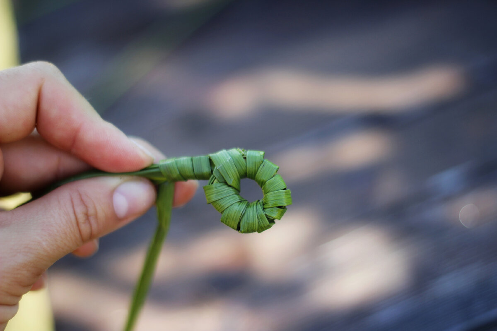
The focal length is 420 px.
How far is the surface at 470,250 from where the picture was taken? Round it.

It's 22 centimeters away.

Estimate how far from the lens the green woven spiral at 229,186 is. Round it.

Close to 15 centimeters.

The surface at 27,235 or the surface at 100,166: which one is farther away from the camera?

It's the surface at 100,166.

